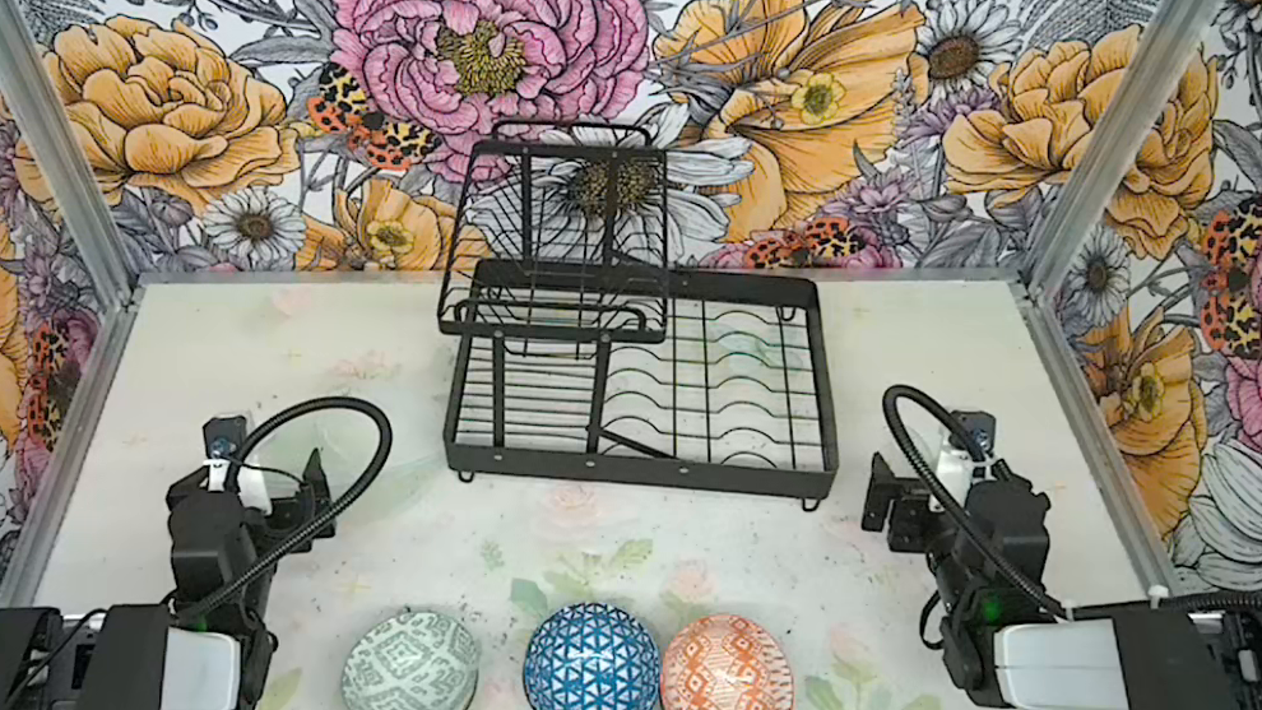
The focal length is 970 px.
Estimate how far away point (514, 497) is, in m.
1.037
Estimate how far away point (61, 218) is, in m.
1.145
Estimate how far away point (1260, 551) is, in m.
0.911
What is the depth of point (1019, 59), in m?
1.051
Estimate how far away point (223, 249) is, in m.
1.254
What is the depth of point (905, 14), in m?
1.009
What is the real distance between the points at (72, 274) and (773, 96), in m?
0.853
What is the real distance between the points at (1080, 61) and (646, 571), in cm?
72.4
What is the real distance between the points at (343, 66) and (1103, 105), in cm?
84.8
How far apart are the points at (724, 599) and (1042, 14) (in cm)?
68.9
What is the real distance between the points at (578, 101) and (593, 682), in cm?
62.1
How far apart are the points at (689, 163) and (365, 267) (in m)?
0.442
